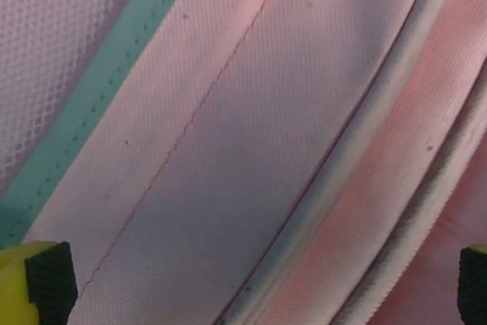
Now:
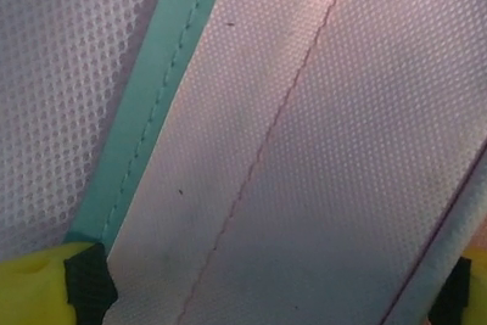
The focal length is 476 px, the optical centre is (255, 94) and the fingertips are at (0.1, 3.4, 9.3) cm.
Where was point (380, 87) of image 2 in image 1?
[285, 72]
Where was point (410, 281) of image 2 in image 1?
[293, 214]
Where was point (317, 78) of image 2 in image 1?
[242, 63]
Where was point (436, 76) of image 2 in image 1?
[323, 67]
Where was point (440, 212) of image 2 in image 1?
[317, 162]
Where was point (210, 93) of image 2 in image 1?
[162, 66]
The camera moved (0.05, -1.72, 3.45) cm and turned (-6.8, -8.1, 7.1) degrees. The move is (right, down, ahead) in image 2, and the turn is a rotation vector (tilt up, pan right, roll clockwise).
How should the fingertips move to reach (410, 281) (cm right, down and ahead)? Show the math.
In image 1: (293, 214)
Lens distortion: small
Without the rotation = (293, 214) rotated by (6.8, 8.1, -7.1) degrees = (371, 148)
Disparity in y = 148 - 281 = -133 px
Pixels from centre = 148 - 94 = 54 px
Depth = (focal length * move down - pixels from centre * move ahead) / disparity = (476 * (-1.72) - 54 * 3.45) / (-133) = (-818.72 - 186.3) / (-133) = -1005.02 / (-133) = 7.6 cm
Right of the camera = (x - centre x) * depth / focal length = (410 - 255) * 7.6 / 476 = 2.5 cm
Down from the camera = (y - centre y) * depth / focal length = (281 - 94) * 7.6 / 476 = 3.0 cm
Offset = (right, down, depth) - fingertips = (2.5, 3.0, 7.6) - (0.1, 3.4, 9.3) = (2.4, -0.4, -1.7) cm
Is that point where the fingertips would close? maybe
